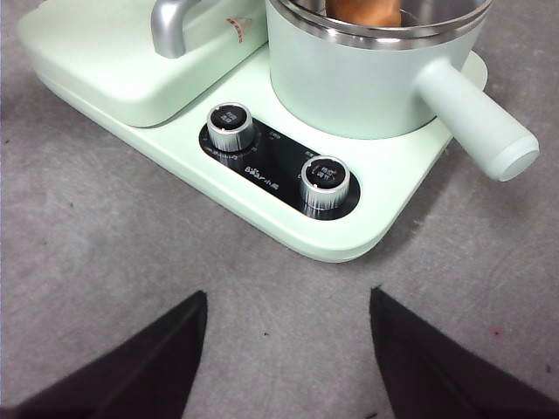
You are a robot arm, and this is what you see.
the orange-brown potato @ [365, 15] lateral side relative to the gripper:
Right.
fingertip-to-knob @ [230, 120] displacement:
Left: 42 mm, up: 28 mm, forward: 188 mm.
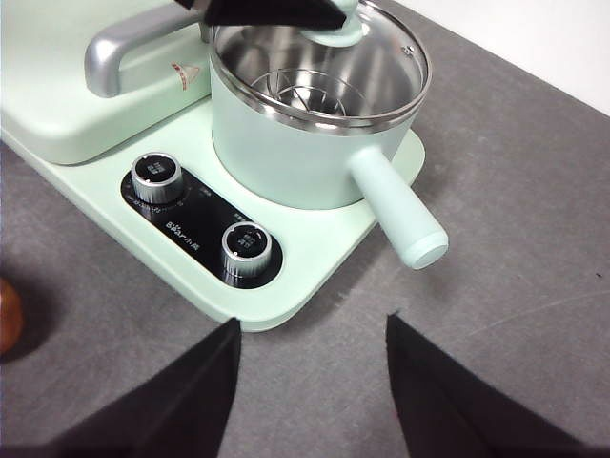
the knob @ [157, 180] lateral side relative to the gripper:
Left.
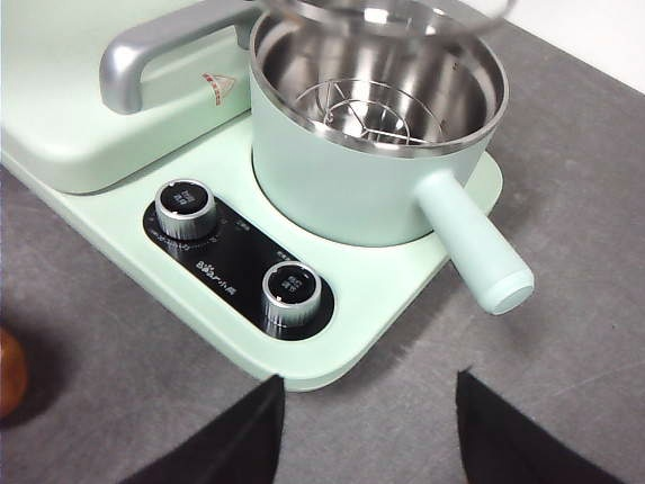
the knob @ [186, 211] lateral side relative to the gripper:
Left.
